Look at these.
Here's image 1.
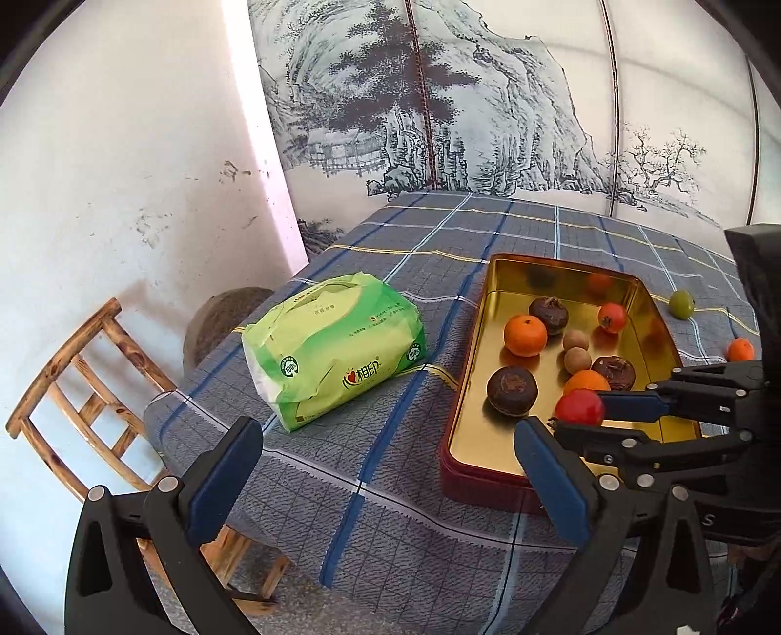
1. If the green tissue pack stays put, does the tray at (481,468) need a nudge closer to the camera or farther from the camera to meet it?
Farther.
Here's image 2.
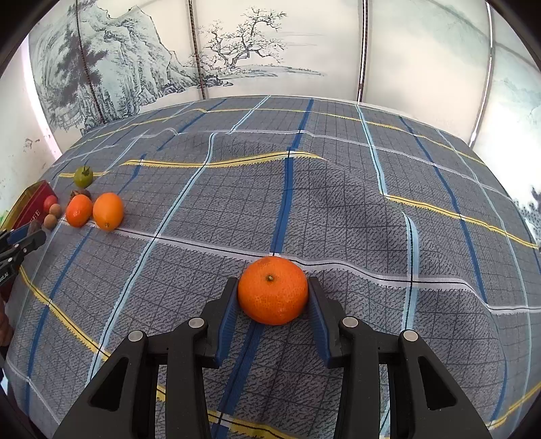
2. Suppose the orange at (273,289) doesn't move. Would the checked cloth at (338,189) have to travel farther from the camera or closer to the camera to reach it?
Closer.
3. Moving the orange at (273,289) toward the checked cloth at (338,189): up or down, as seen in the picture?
Up.
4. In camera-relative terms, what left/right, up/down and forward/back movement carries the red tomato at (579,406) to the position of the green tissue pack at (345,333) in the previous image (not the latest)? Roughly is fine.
Left by 5 in, then up by 2 in, then forward by 3 in.
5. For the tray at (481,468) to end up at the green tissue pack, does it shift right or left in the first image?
Left.
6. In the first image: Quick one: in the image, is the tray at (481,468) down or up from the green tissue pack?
Down.
